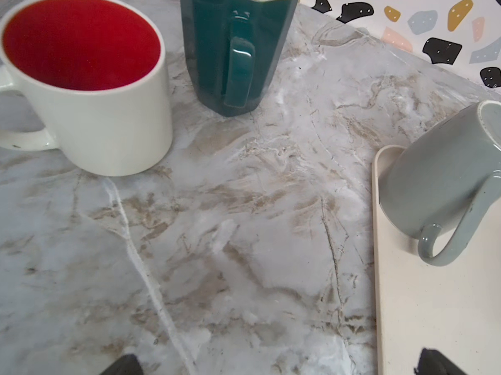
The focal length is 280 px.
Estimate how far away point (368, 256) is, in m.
0.244
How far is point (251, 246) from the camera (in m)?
0.220
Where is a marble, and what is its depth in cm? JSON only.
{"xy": [202, 263], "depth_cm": 20.5}
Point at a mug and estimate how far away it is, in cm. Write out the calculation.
Location: (459, 167)
Edge pixels: (416, 140), (490, 204)
Apparent size = √((490 − 416)² + (204 − 140)²) = 98 px
Real size ≈ 7.1 cm
Depth = focal length × real size / apparent size = 280 × 7.1 / 98 = 20.3 cm
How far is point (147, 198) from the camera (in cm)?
21.5
